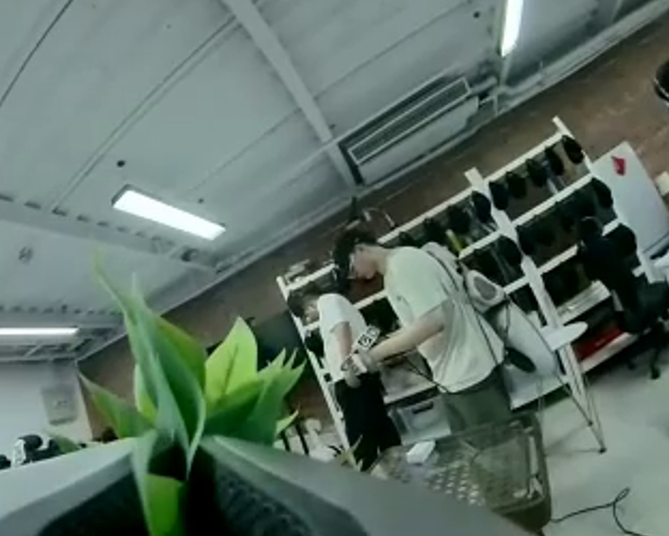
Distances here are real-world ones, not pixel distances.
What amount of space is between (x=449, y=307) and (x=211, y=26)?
185.4 cm

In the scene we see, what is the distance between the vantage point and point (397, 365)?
9.541 feet

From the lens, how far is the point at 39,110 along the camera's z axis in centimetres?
118.7

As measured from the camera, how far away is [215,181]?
276.3 centimetres

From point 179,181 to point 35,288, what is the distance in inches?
86.43

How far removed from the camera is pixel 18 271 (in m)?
2.118

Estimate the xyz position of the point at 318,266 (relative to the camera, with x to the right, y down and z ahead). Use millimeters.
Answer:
(-154, -11, 3305)

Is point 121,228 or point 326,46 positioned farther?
point 121,228

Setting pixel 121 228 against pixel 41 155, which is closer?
pixel 41 155

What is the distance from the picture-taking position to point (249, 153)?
8.847 feet

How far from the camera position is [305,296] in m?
3.149

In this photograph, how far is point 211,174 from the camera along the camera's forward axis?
264.9cm

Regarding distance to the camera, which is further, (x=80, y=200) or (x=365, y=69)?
(x=365, y=69)

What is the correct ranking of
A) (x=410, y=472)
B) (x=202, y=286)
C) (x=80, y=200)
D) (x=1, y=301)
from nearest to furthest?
(x=410, y=472)
(x=80, y=200)
(x=1, y=301)
(x=202, y=286)

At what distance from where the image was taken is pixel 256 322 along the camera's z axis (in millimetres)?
3694

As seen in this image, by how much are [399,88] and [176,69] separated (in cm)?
209.1

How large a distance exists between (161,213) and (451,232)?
8.128 ft

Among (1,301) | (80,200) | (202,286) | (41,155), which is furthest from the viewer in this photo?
(202,286)

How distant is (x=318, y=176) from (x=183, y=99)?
6.582ft

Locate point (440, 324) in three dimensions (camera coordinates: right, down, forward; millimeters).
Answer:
(457, 234, 1462)

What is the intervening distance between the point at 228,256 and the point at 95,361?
3.172 metres

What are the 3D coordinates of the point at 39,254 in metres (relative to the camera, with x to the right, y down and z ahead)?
(-2.647, -0.163, 2.136)

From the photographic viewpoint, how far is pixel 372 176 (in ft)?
12.126
